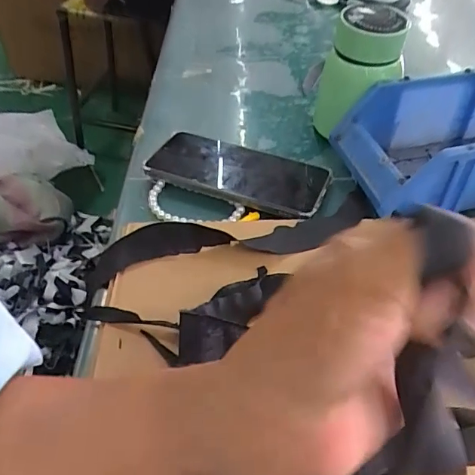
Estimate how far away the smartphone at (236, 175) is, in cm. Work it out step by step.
Opposite edges: (155, 152), (322, 200)
True size across the line of sight ≈ 15.9 cm
Size in pixels = √((322 − 155)² + (200 − 152)²) = 174 px
Focal length ≈ 450 px
Depth = focal length × true size ÷ size in pixels = 450 × 15.9 ÷ 174 = 41.1 cm
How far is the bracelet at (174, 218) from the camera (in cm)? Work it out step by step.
Opposite edges: (149, 190), (239, 219)
True size across the line of sight ≈ 8.4 cm
Size in pixels = √((239 − 149)² + (219 − 190)²) = 95 px
Depth = focal length × true size ÷ size in pixels = 450 × 8.4 ÷ 95 = 39.8 cm
